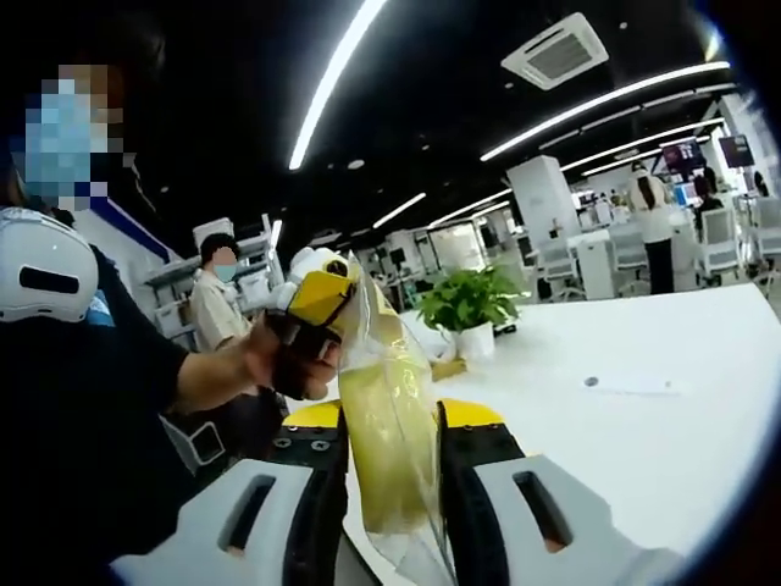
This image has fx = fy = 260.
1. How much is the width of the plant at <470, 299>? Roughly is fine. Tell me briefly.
Maybe 19 centimeters.
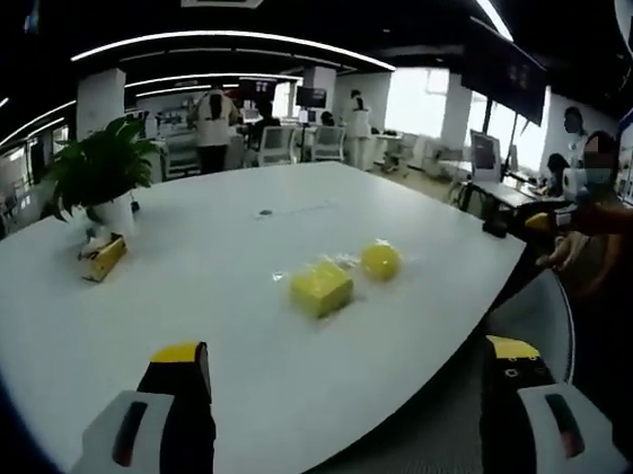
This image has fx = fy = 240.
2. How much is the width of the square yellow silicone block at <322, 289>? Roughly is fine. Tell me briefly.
Maybe 10 centimeters.
